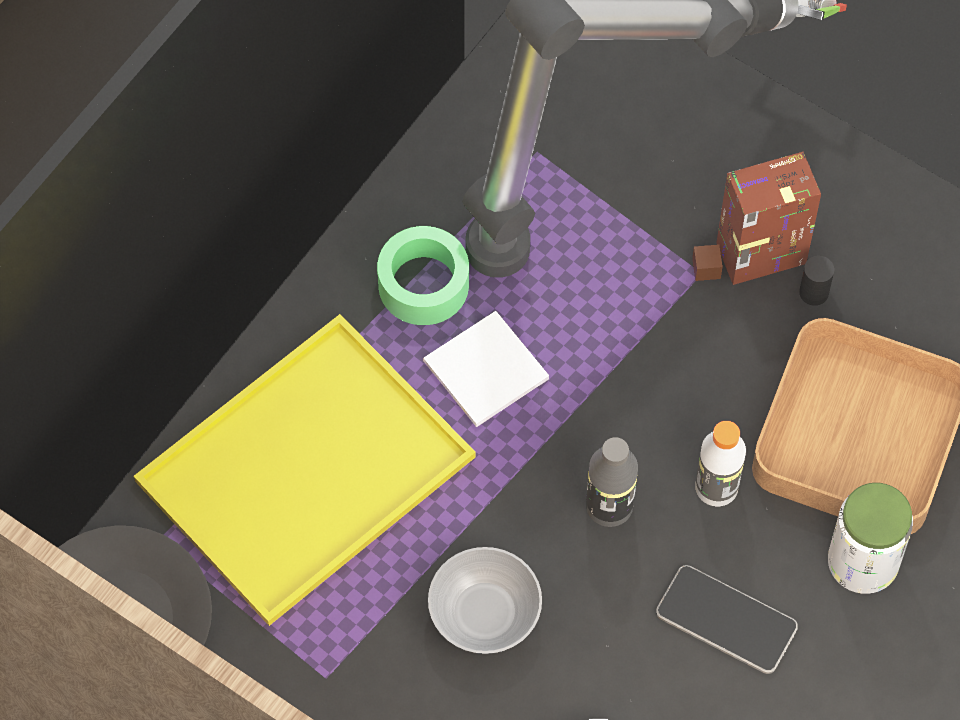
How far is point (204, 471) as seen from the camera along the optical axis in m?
3.641

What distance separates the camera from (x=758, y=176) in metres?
3.621

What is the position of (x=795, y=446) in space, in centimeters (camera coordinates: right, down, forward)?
(37.3, 10.2, 366.0)

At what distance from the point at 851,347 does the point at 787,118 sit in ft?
1.069

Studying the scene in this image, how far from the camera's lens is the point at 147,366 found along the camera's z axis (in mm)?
3944

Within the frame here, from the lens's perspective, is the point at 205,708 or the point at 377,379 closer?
the point at 205,708

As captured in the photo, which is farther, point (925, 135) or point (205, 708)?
point (925, 135)

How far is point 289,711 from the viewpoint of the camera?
2.890 metres

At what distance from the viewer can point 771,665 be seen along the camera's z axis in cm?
353.4

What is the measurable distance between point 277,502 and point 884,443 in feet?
2.362

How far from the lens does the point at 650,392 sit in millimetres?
3693

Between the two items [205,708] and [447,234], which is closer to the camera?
[205,708]

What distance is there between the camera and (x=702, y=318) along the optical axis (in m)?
3.737

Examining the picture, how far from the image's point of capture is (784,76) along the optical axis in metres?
4.622

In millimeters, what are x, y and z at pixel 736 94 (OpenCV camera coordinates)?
(321, -332, 3875)

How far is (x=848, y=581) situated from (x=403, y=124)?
3.553 feet

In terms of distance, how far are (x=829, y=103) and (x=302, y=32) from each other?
1.103m

